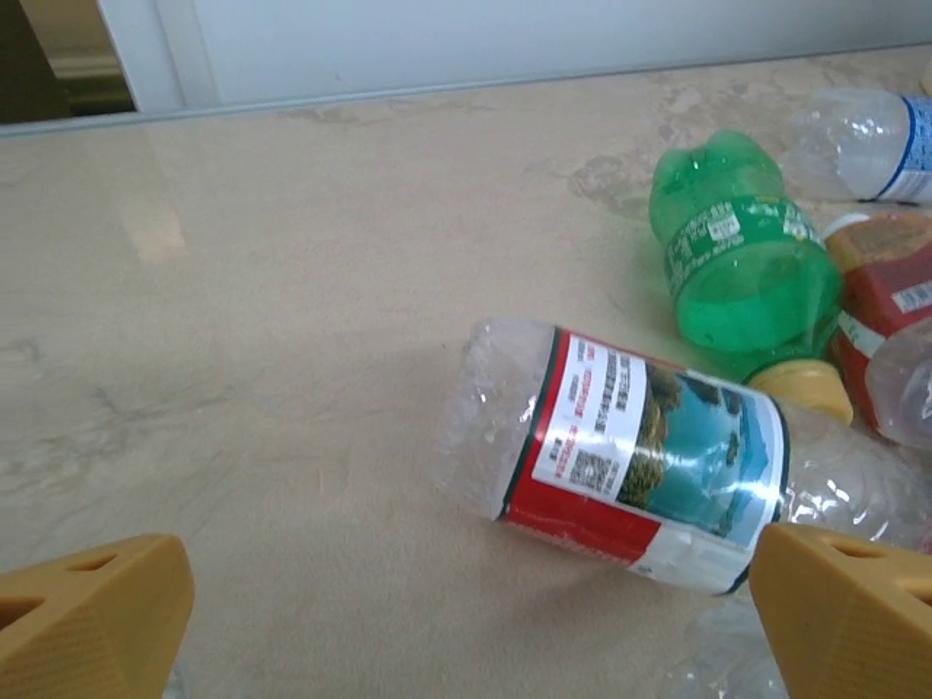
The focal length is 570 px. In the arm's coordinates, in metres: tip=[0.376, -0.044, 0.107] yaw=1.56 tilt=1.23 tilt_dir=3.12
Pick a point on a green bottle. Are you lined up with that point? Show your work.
Green bottle: at (752, 275)
Spot straight below the gripper: (450, 694)
Gap right in the picture ≈ 0.110 m
Gap up in the picture ≈ 0.127 m
Picture right, in the arm's axes = (cos(yaw), sin(yaw)) = (cos(1.56), sin(1.56)) = (0.011, 1.000)
Picture up, in the arm's axes = (-sin(yaw), cos(yaw)) = (-1.000, 0.011)
Move = gap right * picture right + gap up * picture up = 0.110 * (0.011, 1.000) + 0.127 * (-1.000, 0.011) = (-0.126, 0.111) m
Goal = tip + move = (0.376, -0.044) + (-0.126, 0.111) = (0.250, 0.067) m
Length of the move = sqrt((-0.126)^2 + 0.111^2) = 0.168 m
Lined up (within 0.02 m)? 0.168 >= 0.02, so no
